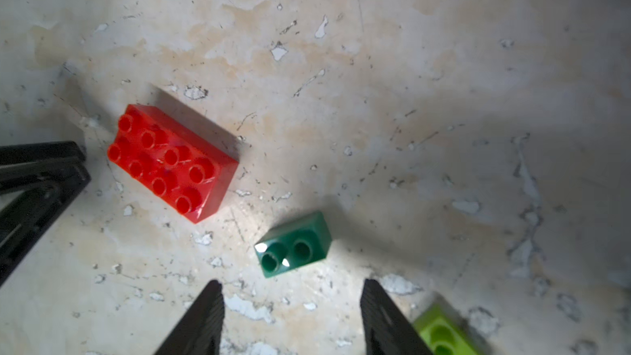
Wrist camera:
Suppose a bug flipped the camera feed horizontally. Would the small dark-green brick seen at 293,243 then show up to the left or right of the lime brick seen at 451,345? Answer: Right.
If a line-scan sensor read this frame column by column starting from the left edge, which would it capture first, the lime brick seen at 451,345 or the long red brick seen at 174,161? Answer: The long red brick.
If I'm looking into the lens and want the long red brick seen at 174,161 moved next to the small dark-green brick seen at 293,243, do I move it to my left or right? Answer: Left.
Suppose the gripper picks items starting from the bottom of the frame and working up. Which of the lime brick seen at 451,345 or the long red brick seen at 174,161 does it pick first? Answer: The lime brick.
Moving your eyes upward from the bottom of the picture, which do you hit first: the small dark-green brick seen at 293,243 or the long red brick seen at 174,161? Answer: The small dark-green brick.
